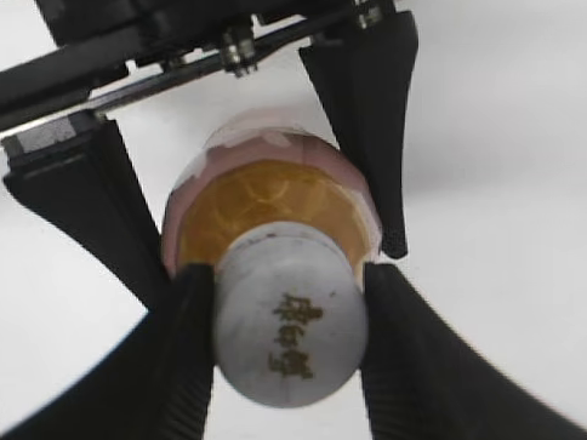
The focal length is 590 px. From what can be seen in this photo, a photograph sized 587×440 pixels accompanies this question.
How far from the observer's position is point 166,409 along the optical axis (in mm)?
78

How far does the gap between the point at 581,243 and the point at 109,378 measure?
0.338m

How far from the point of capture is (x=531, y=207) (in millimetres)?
348

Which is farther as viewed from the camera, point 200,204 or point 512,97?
point 512,97

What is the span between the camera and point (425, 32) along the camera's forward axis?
320 mm

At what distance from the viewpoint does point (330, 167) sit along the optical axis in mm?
160

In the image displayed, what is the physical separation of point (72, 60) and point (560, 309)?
32.3cm

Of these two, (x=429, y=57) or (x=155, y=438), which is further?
(x=429, y=57)

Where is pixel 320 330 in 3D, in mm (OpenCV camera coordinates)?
(5, 20, 108)

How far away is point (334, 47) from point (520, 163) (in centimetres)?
21.7

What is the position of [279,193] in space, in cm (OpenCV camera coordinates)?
(-0.3, -0.7, 14.8)

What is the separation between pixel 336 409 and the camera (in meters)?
0.362

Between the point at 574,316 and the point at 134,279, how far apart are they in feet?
0.971

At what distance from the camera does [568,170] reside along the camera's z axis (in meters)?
0.346

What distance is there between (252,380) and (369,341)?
0.072 ft

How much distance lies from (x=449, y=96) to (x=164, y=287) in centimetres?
22.0

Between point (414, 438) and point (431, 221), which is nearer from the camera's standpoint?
point (414, 438)

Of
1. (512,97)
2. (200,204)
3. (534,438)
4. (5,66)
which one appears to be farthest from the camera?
(512,97)

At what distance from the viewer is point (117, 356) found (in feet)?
0.282

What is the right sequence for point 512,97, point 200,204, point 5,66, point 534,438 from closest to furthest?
point 534,438, point 200,204, point 5,66, point 512,97

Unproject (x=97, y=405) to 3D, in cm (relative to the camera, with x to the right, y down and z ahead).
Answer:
(-2.4, 2.2, 7.4)

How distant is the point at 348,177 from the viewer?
6.47 inches

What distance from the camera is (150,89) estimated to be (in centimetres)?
16.6
